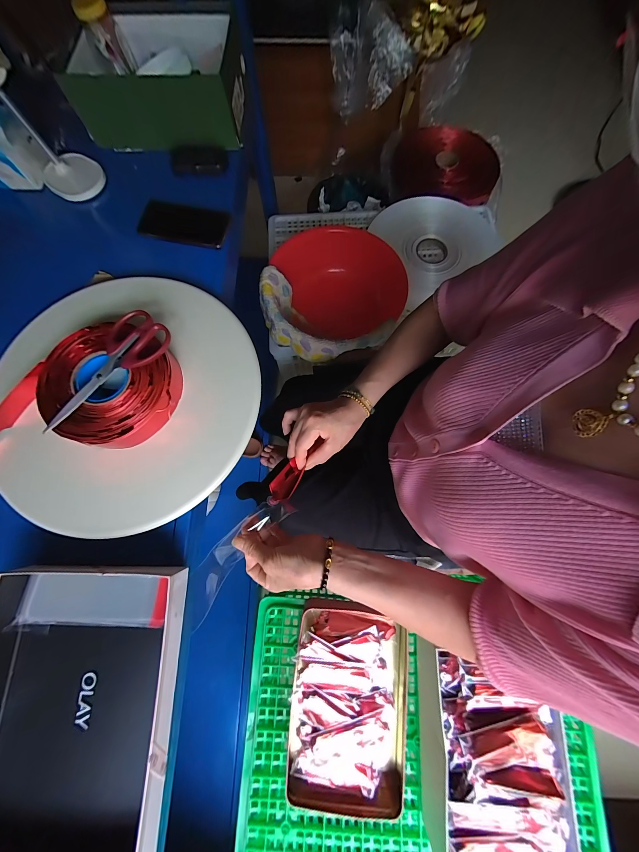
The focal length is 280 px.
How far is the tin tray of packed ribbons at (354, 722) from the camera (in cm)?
53.1
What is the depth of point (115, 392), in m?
0.387
